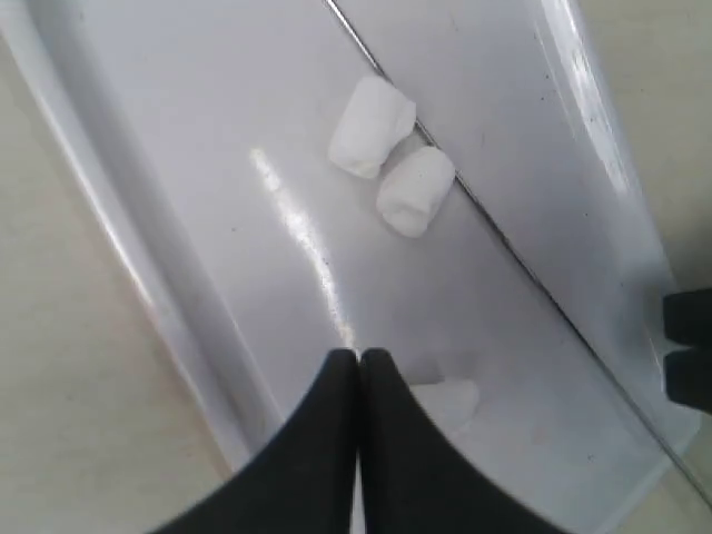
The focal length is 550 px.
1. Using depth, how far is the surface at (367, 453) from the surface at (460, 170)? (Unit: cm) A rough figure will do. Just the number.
13
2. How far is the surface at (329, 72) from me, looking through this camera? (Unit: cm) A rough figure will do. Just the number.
18
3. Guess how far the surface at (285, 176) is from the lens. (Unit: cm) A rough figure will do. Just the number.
17
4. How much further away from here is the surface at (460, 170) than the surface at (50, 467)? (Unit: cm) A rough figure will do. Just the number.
6
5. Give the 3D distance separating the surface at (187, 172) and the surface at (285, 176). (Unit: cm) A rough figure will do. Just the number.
3
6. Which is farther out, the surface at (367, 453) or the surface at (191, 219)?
surface at (191, 219)
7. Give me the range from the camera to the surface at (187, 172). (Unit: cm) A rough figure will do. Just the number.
16
